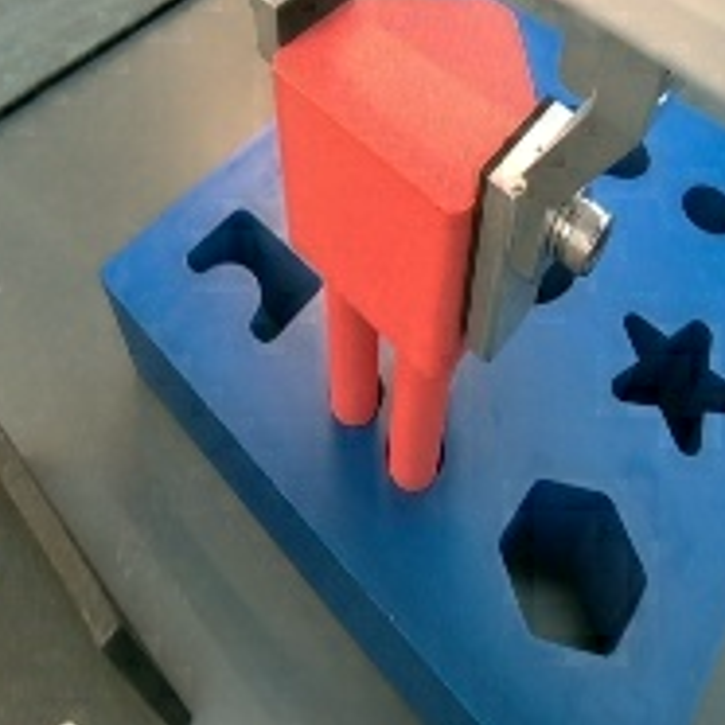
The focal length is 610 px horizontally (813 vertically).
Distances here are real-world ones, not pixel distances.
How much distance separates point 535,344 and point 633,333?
0.139 ft

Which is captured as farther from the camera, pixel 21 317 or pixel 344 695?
pixel 21 317

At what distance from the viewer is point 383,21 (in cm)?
13.6

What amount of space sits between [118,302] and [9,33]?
22.4 centimetres

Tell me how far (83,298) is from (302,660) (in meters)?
0.178

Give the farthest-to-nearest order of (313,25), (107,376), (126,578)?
1. (107,376)
2. (126,578)
3. (313,25)

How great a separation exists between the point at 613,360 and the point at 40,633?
0.223 metres

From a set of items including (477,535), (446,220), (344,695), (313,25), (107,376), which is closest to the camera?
(446,220)

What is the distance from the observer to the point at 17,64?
0.371 meters

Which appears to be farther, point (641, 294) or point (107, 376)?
point (107, 376)

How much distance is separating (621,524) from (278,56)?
14.7cm

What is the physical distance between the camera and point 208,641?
8.98 inches

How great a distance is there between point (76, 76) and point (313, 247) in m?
0.319

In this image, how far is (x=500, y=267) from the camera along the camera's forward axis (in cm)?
11.6

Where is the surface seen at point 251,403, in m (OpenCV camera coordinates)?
(-0.039, 0.011, 0.214)

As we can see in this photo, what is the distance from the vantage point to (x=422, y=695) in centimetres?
19.4

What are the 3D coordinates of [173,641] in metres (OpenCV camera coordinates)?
(-0.071, 0.078, 0.228)

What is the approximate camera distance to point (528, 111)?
121mm

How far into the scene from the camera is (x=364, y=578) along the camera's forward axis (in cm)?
18.5

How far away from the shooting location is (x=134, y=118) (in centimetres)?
36.8

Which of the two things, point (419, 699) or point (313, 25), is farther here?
point (419, 699)

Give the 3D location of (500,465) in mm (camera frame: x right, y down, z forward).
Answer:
(46, 26, 201)

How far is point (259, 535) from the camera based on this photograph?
246 mm
